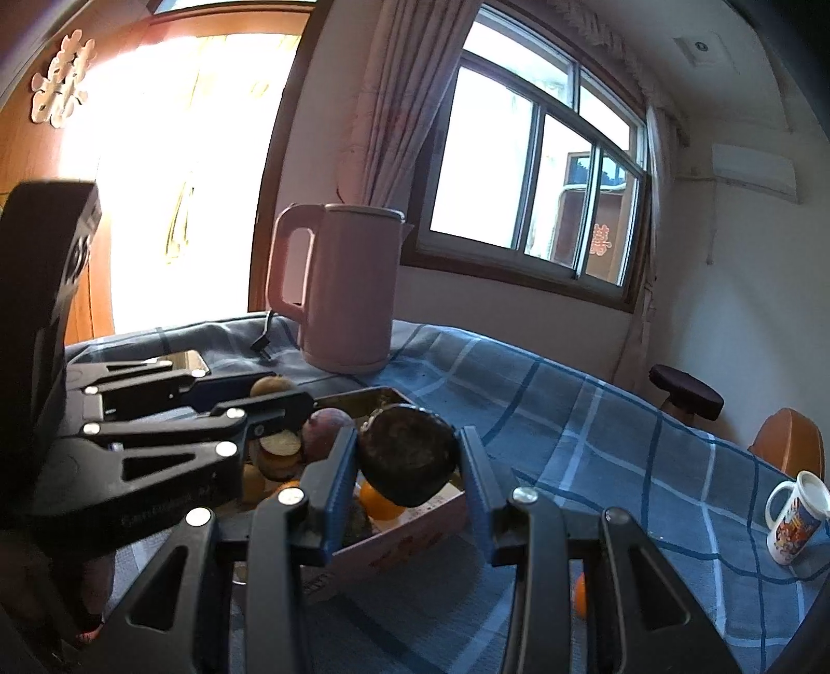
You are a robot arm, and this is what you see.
### Tell me the width of the dark wrinkled fruit near <407, 457> in the real world. (Unit: inches) Leave out the unit.
1.5

### distance from camera to the dark wrinkled fruit near <407, 457> (inches)? Leave out the unit.
4.2

### Give me the direct distance from the dark wrinkled fruit near <407, 457> to the reddish-purple fruit near <327, 423>. (Unit: inches) Leave out the unit.
5.6

